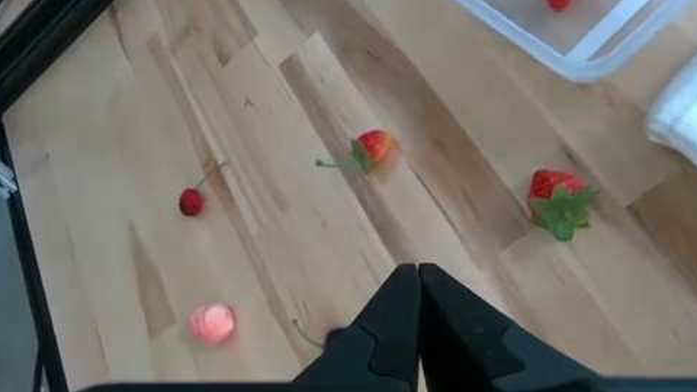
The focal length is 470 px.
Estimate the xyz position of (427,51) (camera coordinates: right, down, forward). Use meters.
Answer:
(0.058, -0.104, 0.337)

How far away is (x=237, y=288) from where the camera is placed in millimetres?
367

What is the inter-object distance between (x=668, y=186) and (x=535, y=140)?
0.258ft

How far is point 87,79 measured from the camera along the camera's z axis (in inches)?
20.14

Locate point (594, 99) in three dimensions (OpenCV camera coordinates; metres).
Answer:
(0.151, -0.059, 0.278)

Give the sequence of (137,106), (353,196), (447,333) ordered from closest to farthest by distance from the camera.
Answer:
(447,333) → (353,196) → (137,106)

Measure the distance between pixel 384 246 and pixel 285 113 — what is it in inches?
5.50

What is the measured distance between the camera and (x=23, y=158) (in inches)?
20.93

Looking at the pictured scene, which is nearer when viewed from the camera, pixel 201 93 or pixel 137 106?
pixel 201 93

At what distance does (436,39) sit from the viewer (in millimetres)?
336

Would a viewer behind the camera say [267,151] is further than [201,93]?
No

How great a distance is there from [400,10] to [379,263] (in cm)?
19.0

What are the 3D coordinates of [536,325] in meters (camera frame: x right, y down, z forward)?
(0.110, 0.076, 0.266)

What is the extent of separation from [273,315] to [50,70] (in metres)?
0.411

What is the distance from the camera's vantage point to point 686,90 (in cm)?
22.3

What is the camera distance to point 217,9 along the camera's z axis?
1.463 ft

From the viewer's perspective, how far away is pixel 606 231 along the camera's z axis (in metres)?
0.260

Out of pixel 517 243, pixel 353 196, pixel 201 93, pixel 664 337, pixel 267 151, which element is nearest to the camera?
pixel 664 337

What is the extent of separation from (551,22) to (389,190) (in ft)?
0.503

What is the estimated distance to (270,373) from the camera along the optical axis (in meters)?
0.338

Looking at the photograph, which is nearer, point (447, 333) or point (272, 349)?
point (447, 333)

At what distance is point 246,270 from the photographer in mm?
367

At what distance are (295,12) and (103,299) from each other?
30.3 cm
